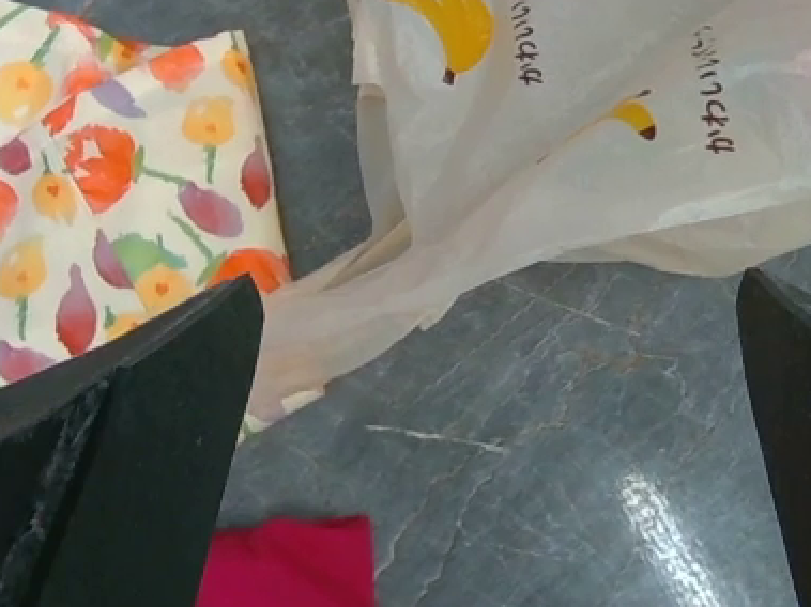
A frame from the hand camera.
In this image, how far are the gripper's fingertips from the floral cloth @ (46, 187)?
12.4 inches

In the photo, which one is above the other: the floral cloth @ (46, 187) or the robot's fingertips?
the floral cloth @ (46, 187)

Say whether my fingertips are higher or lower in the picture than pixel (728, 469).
higher

